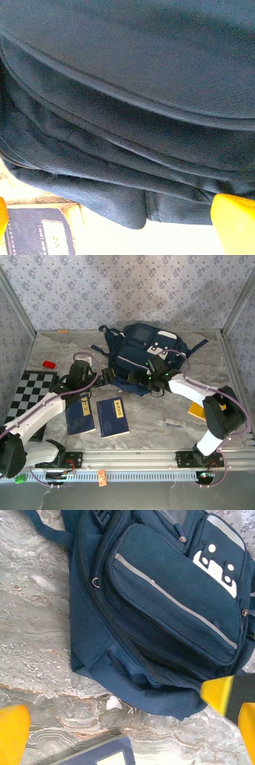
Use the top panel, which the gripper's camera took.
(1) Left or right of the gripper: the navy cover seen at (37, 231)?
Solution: left
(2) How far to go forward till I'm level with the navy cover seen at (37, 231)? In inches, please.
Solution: around 3.7 inches
